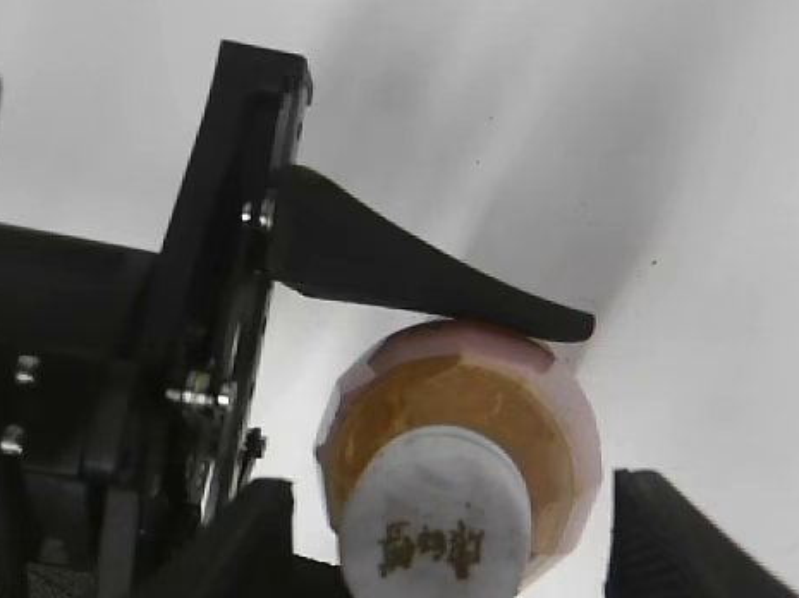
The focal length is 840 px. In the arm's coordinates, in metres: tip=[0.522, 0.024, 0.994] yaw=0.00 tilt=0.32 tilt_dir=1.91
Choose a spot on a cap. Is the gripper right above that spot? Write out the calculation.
Cap: pixel (432, 533)
Spot straight below the gripper: (456, 524)
Error right in the picture: about -0.004 m
Error up in the picture: about -0.002 m
Picture right, in the arm's axes = (cos(yaw), sin(yaw)) = (cos(0.00), sin(0.00)) = (1.000, 0.000)
Picture up, in the arm's axes = (-sin(yaw), cos(yaw)) = (0.000, 1.000)
Move = error right * picture right + error up * picture up = -0.004 * (1.000, 0.000) + (-0.002) * (0.000, 1.000) = (-0.004, -0.002) m
New position = tip + move = (0.522, 0.024) + (-0.004, -0.002) = (0.518, 0.022) m
Distance to move = sqrt((-0.004)^2 + (-0.002)^2) = 0.004 m
Lined up (within 0.02 m)? 0.004 < 0.02, so yes
